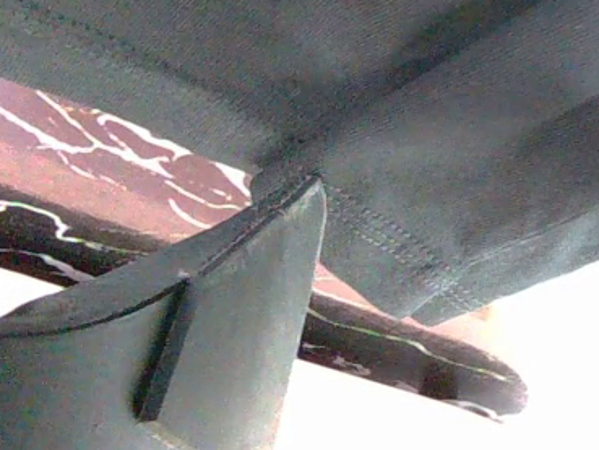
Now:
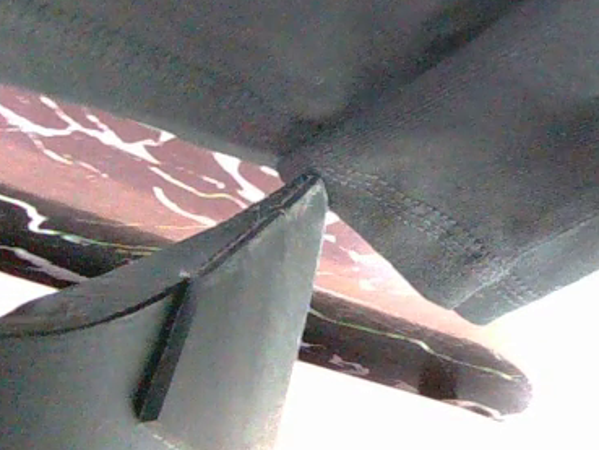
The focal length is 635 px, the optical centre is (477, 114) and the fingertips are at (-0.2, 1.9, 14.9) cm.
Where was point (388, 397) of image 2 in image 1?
[389, 397]
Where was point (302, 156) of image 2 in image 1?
[283, 168]
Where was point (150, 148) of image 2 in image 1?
[164, 164]
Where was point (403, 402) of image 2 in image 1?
[403, 402]
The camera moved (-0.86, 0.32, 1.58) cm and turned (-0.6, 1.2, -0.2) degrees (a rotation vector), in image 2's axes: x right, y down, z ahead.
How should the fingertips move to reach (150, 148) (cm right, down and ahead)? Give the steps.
Match in image 1: (164, 164)
Lens distortion: small
Without the rotation = (164, 164) rotated by (0.6, -1.2, 0.2) degrees = (147, 157)
Shift in y = 157 - 148 = 9 px, too small to triangulate
Depth by eye ~ 16.9 cm
Right of the camera = (x - centre x) * depth / focal length = (150 - 477) * 16.9 / 635 = -8.7 cm
Down from the camera = (y - centre y) * depth / focal length = (148 - 114) * 16.9 / 635 = 0.9 cm
Offset = (right, down, depth) - fingertips = (-8.7, 0.9, 16.9) - (-0.2, 1.9, 14.9) = (-8.5, -1.0, 2.0) cm
Would closing now pinch that exact spot? no
